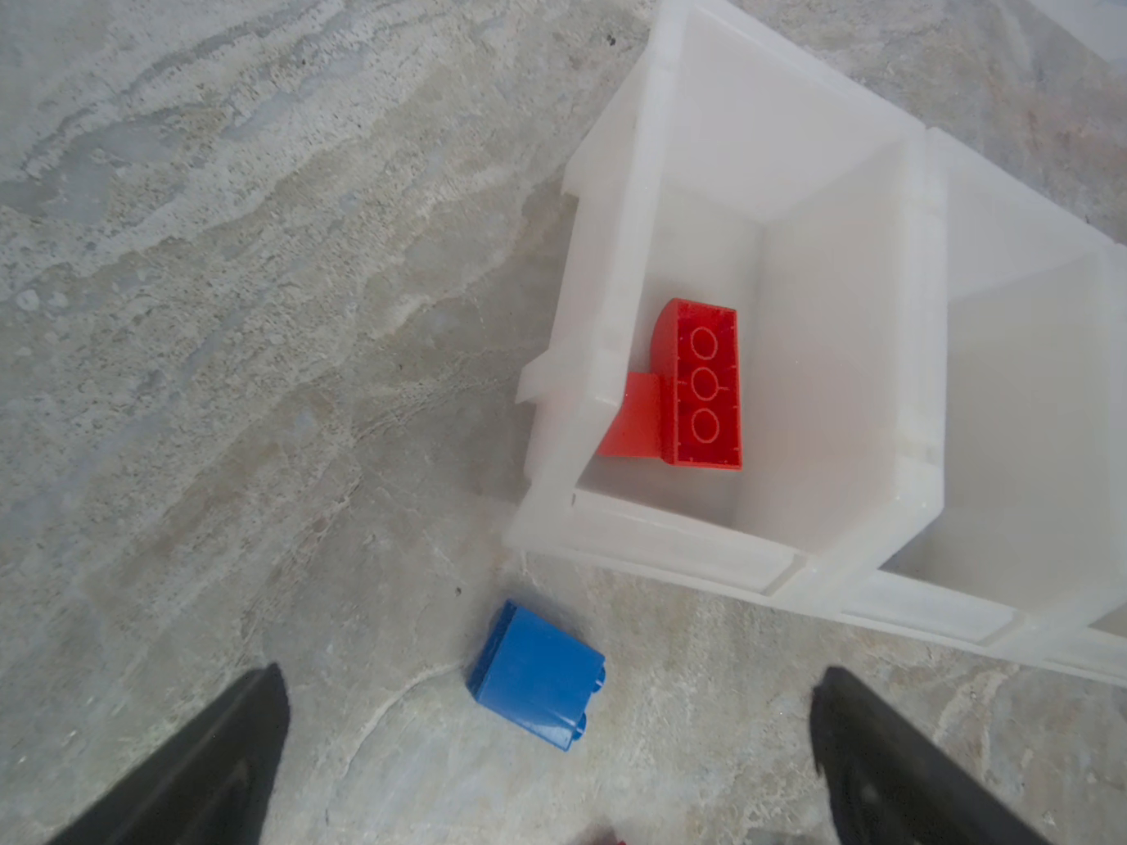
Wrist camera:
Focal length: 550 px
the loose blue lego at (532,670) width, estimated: 4.0 cm
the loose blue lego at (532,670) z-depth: 18.6 cm
